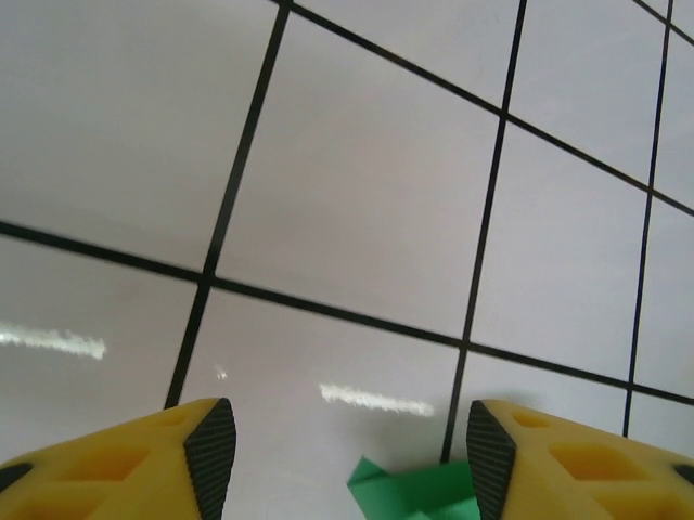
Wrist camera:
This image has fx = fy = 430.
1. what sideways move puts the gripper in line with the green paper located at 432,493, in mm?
right by 27
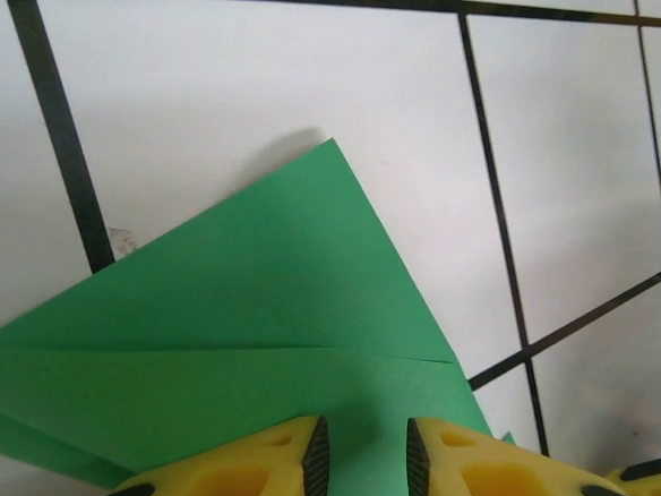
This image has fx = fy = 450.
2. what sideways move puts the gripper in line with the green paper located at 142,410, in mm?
left by 37
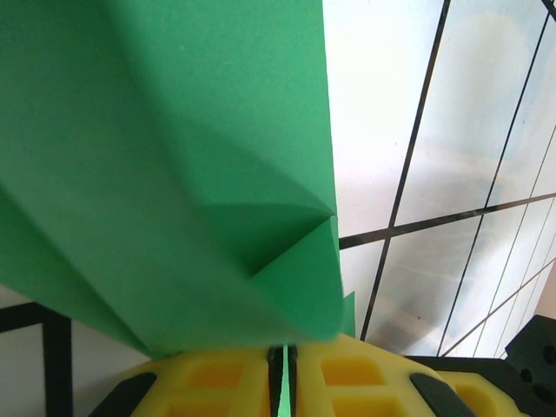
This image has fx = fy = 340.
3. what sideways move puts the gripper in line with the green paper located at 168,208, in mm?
left by 20
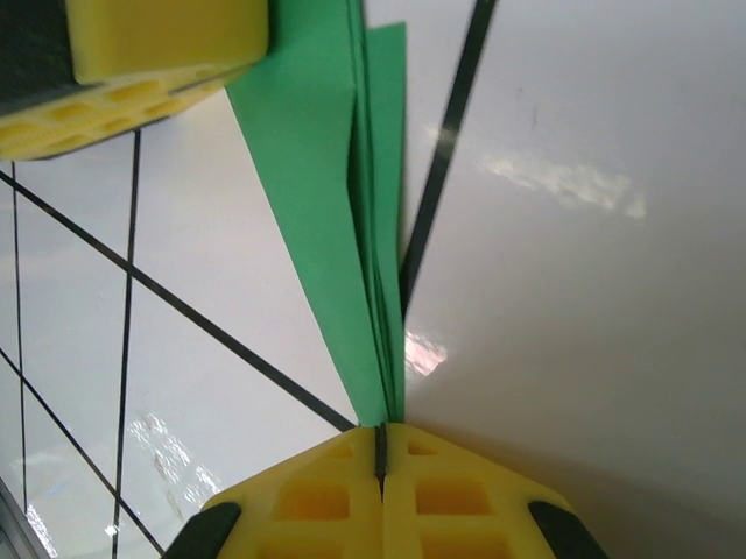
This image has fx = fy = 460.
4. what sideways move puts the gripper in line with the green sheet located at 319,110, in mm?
left by 12
